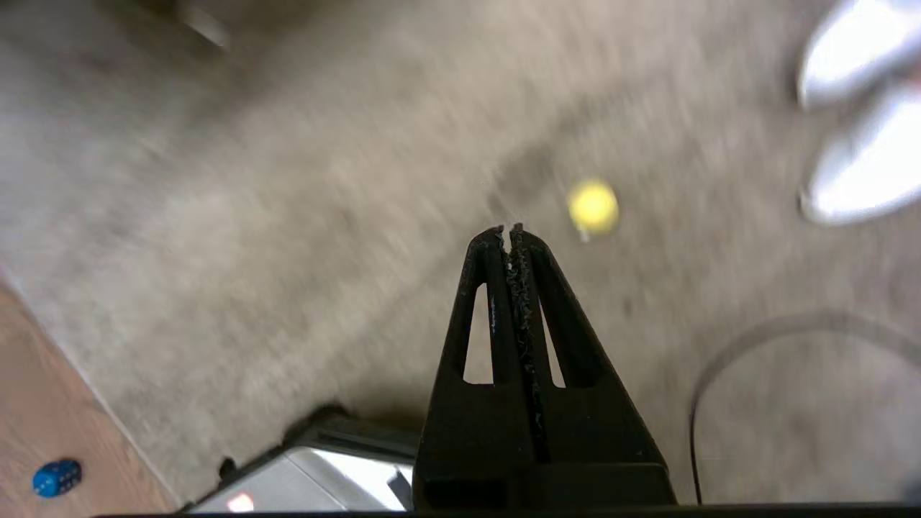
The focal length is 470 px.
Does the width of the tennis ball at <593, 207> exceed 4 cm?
yes

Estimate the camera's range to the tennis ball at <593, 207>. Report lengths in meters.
Seen from the camera, the tennis ball at <593, 207> lies at a depth of 0.608 m.

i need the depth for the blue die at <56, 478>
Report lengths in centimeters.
The depth of the blue die at <56, 478> is 83.0 cm.

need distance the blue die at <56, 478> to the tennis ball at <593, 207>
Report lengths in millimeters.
The direct distance between the blue die at <56, 478> and the tennis ball at <593, 207> works out to 1038 mm.

